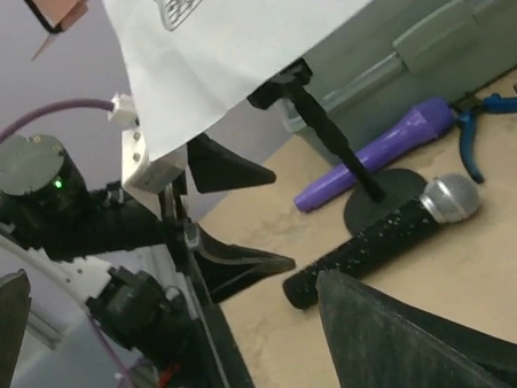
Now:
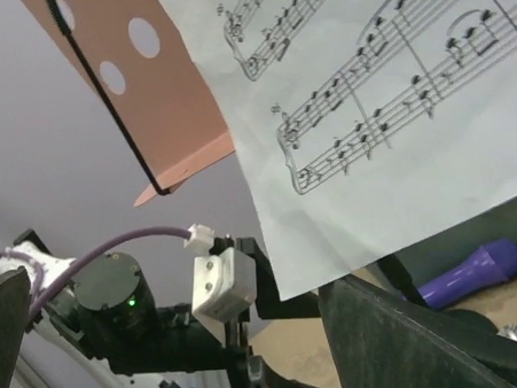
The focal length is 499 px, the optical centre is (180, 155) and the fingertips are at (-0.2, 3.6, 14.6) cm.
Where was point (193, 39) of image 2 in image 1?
out of view
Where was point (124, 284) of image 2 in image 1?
[48, 165]
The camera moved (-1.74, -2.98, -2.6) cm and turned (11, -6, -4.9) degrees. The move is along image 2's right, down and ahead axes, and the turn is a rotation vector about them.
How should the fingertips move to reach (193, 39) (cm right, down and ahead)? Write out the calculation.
Match in image 1: out of view, so can't triangulate
Depth by eye: about 17.9 cm
Right of the camera = (x - centre x) * depth / focal length = (193 - 180) * 17.9 / 499 = 0.5 cm
Down from the camera = (y - centre y) * depth / focal length = (39 - 155) * 17.9 / 499 = -4.2 cm
Offset = (right, down, depth) - fingertips = (0.5, -4.2, 17.9) - (-0.2, 3.6, 14.6) = (0.7, -7.8, 3.3) cm
Would closing now pinch that exact spot? no
